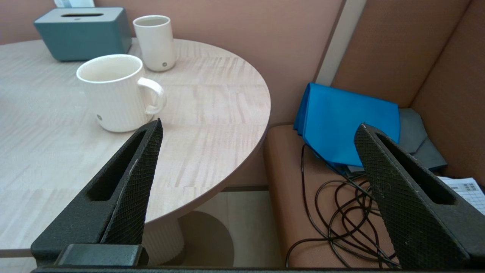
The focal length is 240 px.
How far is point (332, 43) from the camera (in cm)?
73.4
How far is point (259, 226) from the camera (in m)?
1.031
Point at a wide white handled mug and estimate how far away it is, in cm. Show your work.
Pixel: (114, 91)
Opposite edges: (91, 107), (143, 76)
Span in the image = √((143 − 91)² + (107 − 76)²) = 61 px
Physical span ≈ 9.0 cm
Depth = focal length × physical span ÷ span in the image = 240 × 9.0 ÷ 61 = 35.4 cm
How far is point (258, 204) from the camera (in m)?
1.103
